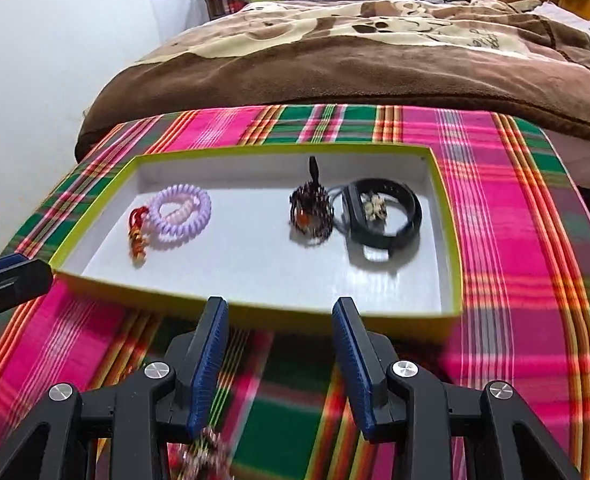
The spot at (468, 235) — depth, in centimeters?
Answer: 21.4
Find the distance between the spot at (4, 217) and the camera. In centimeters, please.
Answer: 100.6
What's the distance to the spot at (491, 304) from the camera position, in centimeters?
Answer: 17.4
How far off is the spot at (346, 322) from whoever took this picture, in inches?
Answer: 4.1
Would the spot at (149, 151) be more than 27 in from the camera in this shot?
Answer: No.
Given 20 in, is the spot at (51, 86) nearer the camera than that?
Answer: No.
